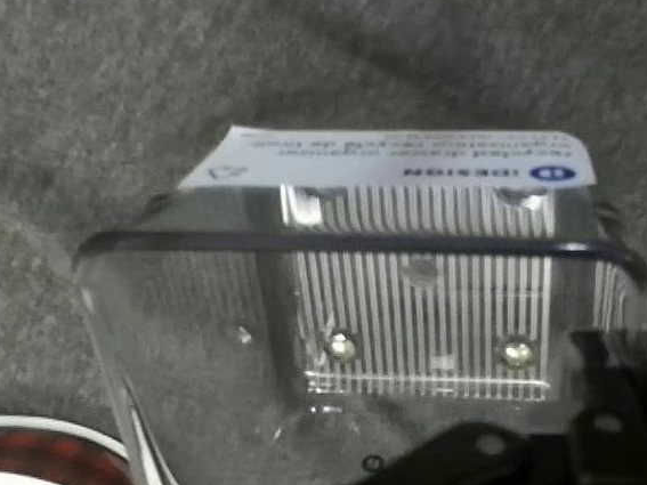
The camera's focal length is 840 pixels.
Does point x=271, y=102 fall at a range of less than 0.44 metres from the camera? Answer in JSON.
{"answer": true}

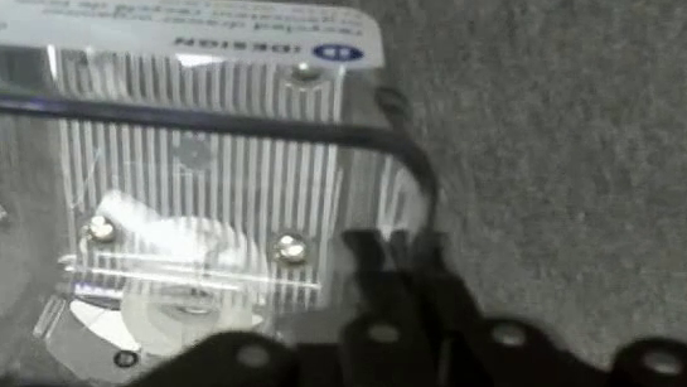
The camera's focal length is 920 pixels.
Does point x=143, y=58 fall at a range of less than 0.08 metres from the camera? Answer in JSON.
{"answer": false}

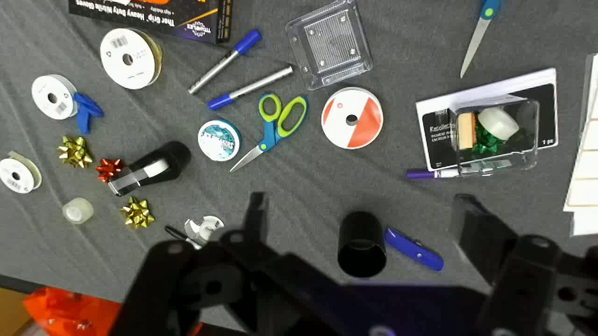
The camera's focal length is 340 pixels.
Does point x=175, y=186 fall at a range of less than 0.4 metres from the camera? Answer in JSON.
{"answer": false}

